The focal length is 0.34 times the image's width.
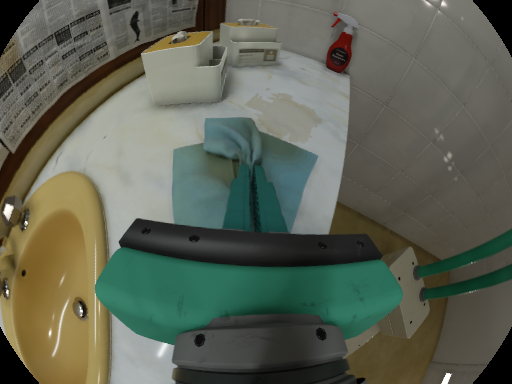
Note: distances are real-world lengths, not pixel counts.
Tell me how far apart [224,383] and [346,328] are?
0.05 m

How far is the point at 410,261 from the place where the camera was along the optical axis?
0.56 metres

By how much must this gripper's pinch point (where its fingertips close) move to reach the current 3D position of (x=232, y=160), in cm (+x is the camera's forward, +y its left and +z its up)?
(1.3, 2.4, 2.0)

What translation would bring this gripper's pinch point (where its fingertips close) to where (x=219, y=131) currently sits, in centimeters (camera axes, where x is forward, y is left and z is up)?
(3.3, 4.7, 6.7)

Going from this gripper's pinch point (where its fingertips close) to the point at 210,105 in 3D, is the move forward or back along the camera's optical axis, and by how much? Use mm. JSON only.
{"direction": "forward", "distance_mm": 77}

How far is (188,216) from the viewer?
0.600 feet

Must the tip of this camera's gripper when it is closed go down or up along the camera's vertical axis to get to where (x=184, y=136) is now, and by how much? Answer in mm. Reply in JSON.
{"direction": "up", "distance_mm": 64}

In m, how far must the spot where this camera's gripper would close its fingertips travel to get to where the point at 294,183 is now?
0.06

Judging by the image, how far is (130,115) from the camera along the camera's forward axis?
0.26 meters

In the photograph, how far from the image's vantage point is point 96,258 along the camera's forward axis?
5.07 inches

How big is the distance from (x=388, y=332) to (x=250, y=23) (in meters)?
1.39

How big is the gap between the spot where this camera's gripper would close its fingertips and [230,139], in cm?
6.3

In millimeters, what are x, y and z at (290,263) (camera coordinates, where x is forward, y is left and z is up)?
(65, -14, -28)

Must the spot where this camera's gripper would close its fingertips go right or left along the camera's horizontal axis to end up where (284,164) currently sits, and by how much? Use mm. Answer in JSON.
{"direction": "right", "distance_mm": 45}

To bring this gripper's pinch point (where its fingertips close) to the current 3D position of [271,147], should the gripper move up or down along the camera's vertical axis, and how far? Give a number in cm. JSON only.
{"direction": "up", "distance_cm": 4.3}

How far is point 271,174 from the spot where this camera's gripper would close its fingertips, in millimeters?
30

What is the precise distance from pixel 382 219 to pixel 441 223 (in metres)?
0.52

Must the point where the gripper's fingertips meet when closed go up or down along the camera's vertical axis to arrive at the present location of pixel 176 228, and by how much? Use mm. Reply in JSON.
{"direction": "down", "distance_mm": 38}

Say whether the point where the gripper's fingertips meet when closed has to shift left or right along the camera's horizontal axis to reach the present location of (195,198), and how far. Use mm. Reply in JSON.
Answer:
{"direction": "left", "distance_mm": 61}

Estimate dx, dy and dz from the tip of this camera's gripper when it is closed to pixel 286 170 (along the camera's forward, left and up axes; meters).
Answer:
(0.021, -0.047, 0.008)
